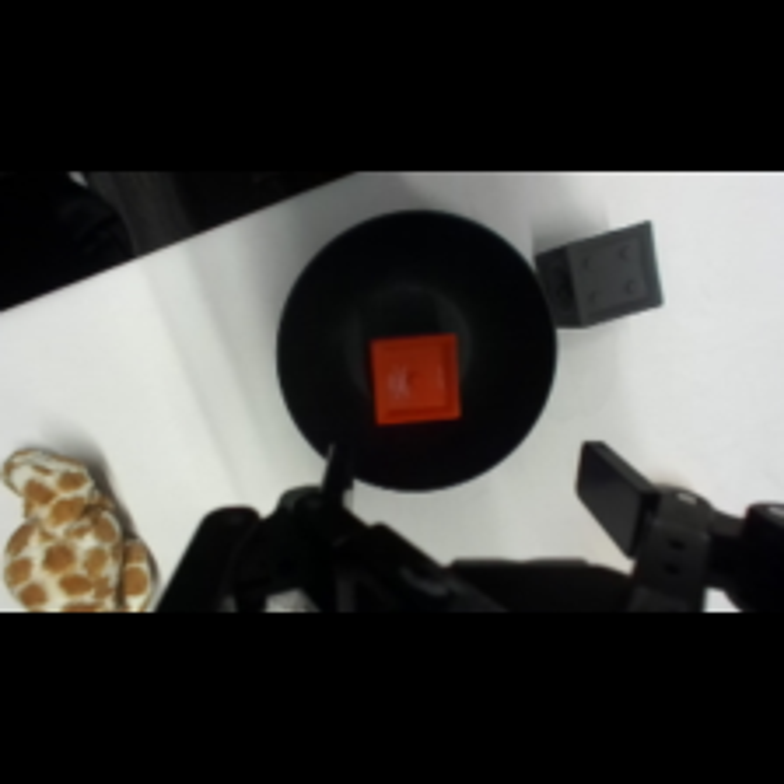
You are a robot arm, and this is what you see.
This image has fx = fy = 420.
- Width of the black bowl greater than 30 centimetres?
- Nope
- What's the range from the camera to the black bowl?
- 31.8 centimetres
